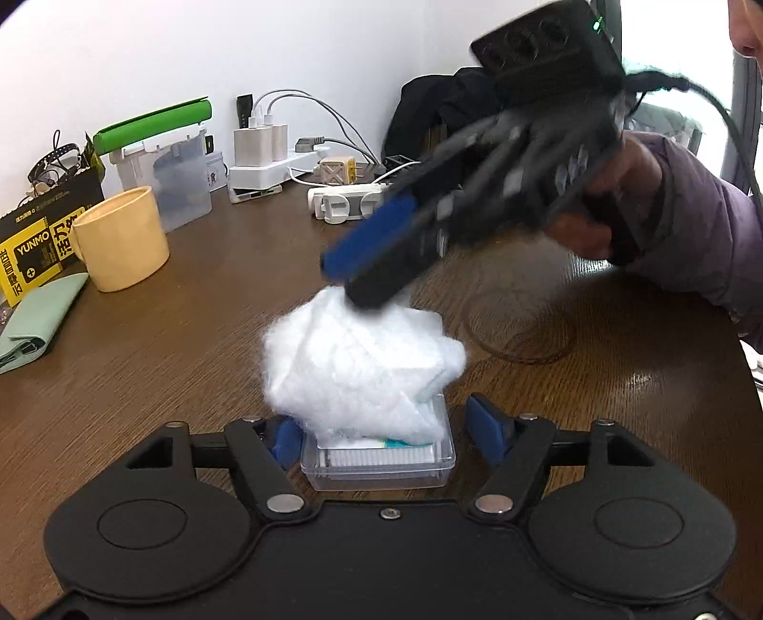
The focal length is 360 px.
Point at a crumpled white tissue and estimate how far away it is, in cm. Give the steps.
Location: (362, 367)
Edge pixels: (342, 436), (373, 314)
Size in the image = sqrt((373 - 342)^2 + (436 - 314)^2) = 126 px
Real size: about 4.5 cm
Depth = focal length * real size / size in the image = 360 * 4.5 / 126 = 12.9 cm
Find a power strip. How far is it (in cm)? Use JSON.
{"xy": [258, 176], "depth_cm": 44.1}
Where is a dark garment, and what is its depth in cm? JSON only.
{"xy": [438, 109], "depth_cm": 93.3}
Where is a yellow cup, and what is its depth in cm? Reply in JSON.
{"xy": [122, 238], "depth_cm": 25.5}
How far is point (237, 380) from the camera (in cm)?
18.8
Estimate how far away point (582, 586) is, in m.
0.04
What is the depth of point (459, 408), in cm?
17.3
